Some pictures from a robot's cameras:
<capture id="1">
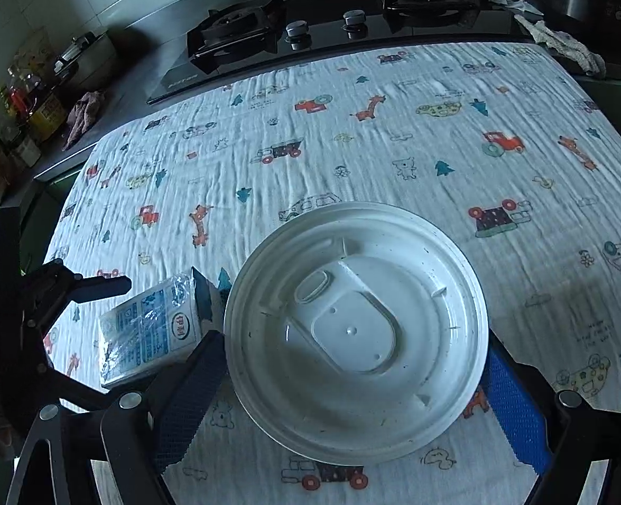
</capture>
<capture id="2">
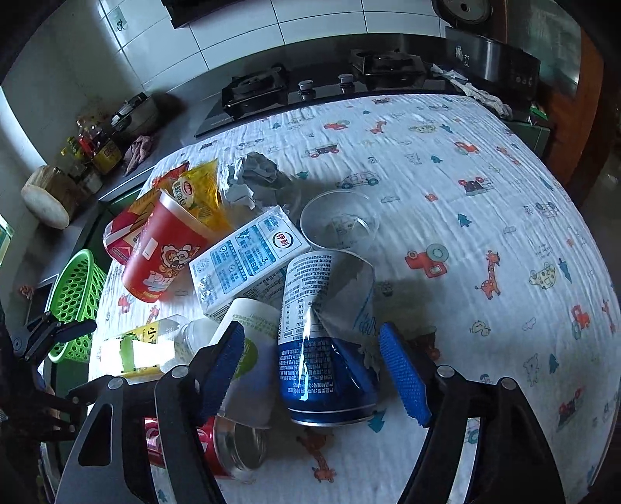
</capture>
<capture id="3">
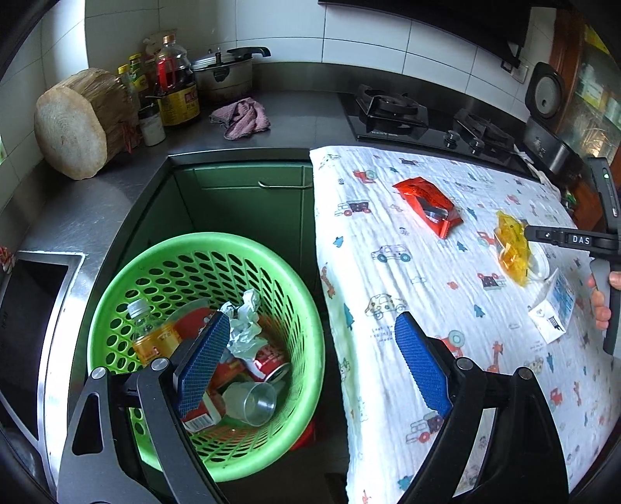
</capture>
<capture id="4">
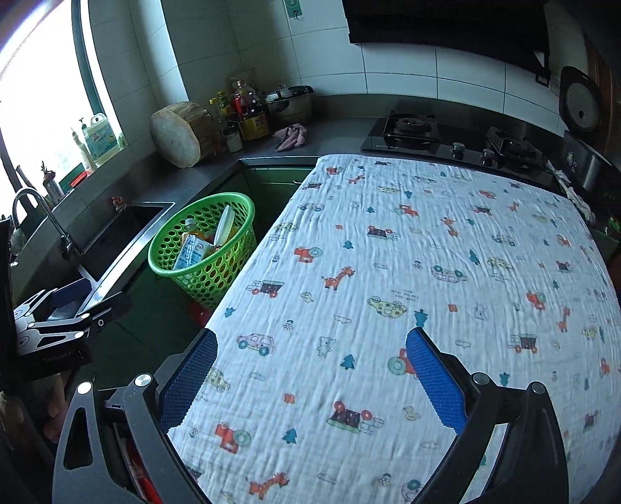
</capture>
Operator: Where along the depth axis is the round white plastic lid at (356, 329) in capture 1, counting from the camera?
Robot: 11.1 centimetres
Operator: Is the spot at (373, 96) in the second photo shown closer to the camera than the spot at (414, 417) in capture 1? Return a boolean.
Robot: False
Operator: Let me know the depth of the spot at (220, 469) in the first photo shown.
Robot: 18.6 centimetres
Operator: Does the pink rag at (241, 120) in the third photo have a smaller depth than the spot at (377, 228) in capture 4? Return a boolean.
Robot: False
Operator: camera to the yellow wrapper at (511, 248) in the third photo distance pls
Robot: 24.9 centimetres
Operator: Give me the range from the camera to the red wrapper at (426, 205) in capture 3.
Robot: 30.5 centimetres
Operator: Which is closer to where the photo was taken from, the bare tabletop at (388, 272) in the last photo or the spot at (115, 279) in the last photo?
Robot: The bare tabletop at (388, 272) in the last photo
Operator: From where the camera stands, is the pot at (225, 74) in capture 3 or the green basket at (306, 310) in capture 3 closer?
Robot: The green basket
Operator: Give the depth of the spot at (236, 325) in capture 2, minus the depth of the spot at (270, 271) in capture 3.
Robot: -14.6 centimetres
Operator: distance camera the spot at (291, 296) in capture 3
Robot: 23.9 centimetres
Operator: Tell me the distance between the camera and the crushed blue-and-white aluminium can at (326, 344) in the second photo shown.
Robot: 12.3 centimetres
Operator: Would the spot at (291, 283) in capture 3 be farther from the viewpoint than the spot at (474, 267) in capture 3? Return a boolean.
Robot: False
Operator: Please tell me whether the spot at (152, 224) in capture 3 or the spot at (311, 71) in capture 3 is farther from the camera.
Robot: The spot at (311, 71) in capture 3
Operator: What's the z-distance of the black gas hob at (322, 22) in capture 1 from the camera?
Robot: 53.9 centimetres
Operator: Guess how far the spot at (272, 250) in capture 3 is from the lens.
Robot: 72.6 centimetres
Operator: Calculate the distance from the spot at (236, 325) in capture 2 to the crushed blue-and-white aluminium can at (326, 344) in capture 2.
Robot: 4.8 centimetres
